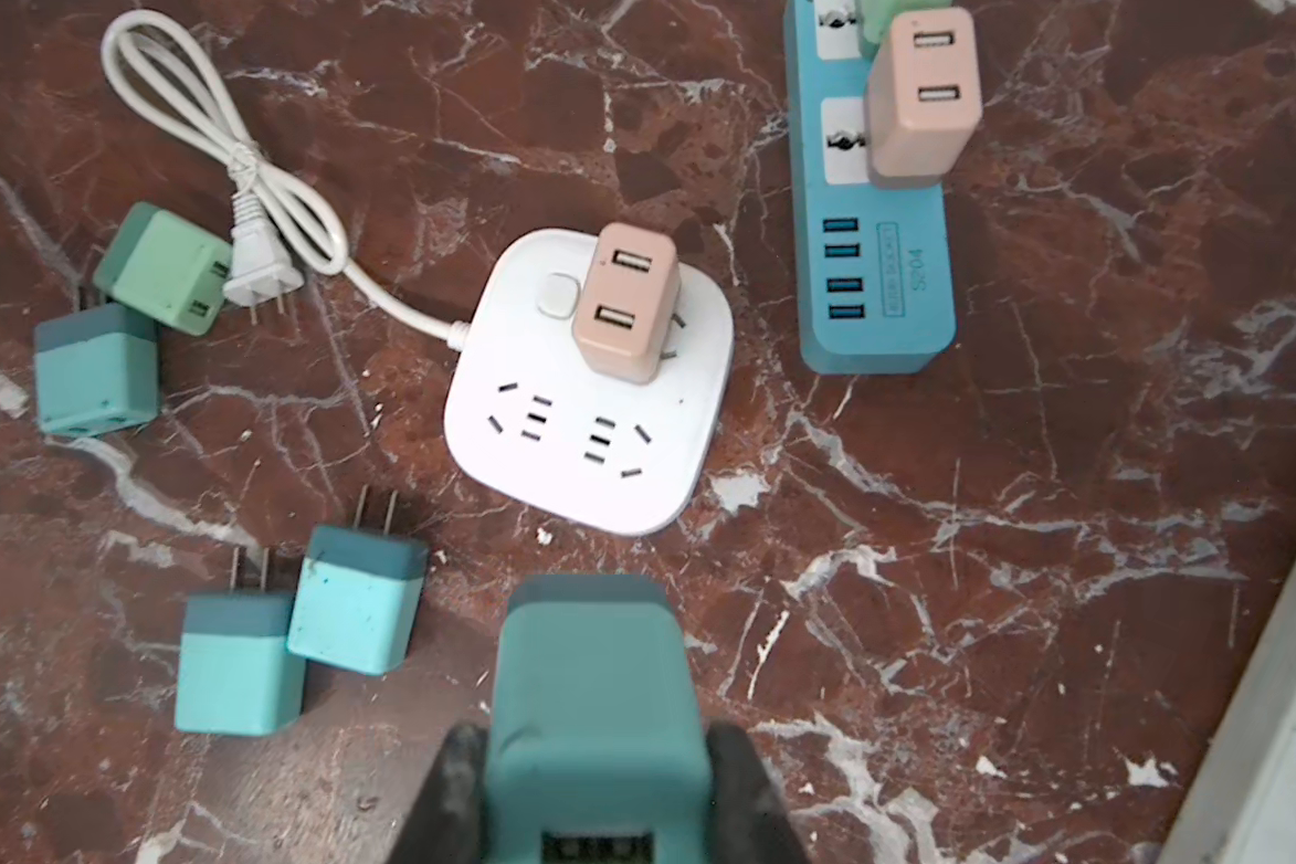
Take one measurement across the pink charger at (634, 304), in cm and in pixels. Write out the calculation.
Physical span: about 3.0 cm
Edges: (580, 290), (672, 315)
Span in pixels = sqrt((672 - 580)^2 + (315 - 290)^2) = 95 px
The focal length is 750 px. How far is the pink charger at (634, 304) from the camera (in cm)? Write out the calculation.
Depth = focal length * physical span / span in pixels = 750 * 3.0 / 95 = 23.7 cm
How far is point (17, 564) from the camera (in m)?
0.328
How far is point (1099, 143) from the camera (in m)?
0.303
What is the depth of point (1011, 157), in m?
0.307
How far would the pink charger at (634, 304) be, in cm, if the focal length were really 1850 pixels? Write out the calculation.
Depth = focal length * physical span / span in pixels = 1850 * 3.0 / 95 = 58.4 cm
